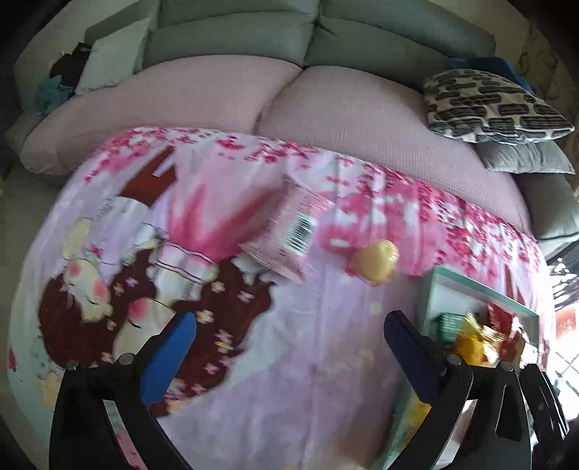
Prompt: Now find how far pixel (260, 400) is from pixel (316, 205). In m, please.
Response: 0.191

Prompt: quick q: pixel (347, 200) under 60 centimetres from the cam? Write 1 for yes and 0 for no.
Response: 1

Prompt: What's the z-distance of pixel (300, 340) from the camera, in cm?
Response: 18.6

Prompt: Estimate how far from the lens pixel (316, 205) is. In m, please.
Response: 0.218

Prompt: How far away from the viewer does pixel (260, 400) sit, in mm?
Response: 158

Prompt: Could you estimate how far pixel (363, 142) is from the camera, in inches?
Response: 13.0

